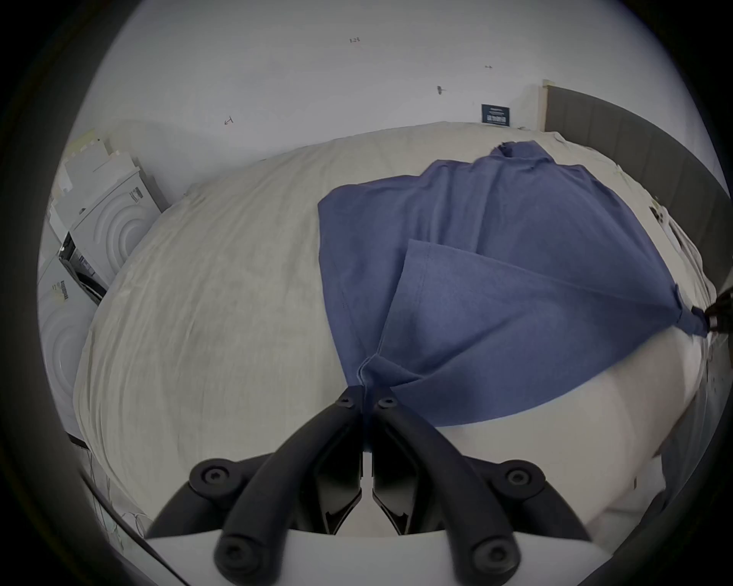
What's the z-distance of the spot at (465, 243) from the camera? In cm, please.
The spot at (465, 243) sits 20cm from the camera.
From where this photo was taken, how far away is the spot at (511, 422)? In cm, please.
The range from the camera to the spot at (511, 422) is 11cm.
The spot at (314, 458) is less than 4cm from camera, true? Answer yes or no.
No
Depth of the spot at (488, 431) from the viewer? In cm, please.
From the lens, the spot at (488, 431) is about 11cm away.
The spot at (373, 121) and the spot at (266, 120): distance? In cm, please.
The Euclidean distance from the spot at (373, 121) to the spot at (266, 120) measures 49cm.
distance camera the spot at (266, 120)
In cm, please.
The camera's distance to the spot at (266, 120) comes out to 70cm.
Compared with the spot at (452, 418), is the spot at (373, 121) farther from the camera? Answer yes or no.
Yes
